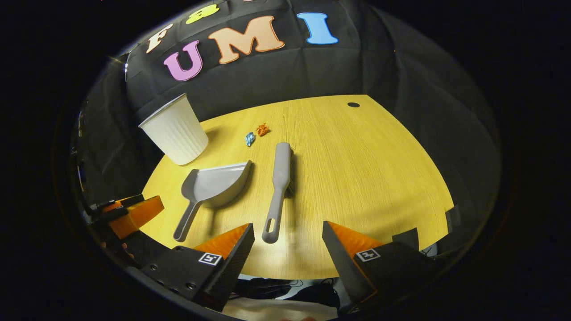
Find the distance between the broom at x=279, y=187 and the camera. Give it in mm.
258

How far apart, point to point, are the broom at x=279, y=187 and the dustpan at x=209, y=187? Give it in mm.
251

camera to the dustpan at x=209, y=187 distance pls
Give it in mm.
381

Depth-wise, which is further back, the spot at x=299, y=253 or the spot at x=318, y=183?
spot at x=318, y=183

